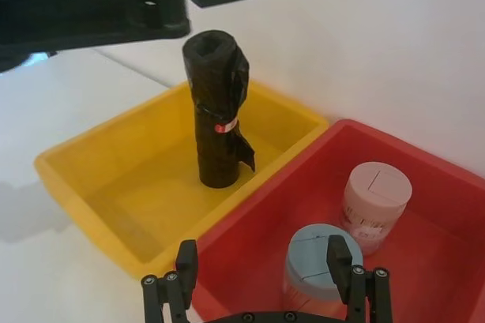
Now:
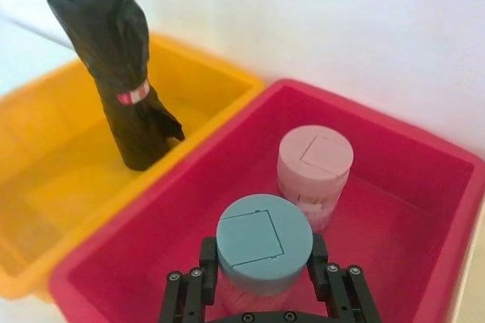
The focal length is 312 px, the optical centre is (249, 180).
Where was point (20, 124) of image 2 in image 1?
[121, 141]
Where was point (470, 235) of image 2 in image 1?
out of view
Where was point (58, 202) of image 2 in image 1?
[146, 209]
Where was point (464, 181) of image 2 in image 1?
out of view
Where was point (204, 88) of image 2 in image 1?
[272, 122]
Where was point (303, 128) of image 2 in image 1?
[368, 163]
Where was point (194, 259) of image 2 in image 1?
[264, 267]
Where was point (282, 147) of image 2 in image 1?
[352, 177]
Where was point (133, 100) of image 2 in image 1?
[226, 130]
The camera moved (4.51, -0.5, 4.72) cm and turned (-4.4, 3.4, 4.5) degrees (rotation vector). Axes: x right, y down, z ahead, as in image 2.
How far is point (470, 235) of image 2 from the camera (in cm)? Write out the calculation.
In image 1: out of view, so can't triangulate
Depth by eye ≈ 17.8 cm
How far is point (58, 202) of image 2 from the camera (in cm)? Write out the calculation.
In image 1: (146, 209)
Lens distortion: small
Without the rotation = (146, 209) rotated by (4.4, -3.4, -4.5) degrees = (127, 194)
Shift in x = 127 - 58 = 69 px
Pixels from centre = 127 - 249 = -122 px
Depth = (focal length × move right - pixels from centre × move ahead) / shift = (312 × 4.51 - (-122) × 4.72) / 69 = (1407.12 - (-575.84)) / 69 = 1982.96 / 69 = 28.7 cm
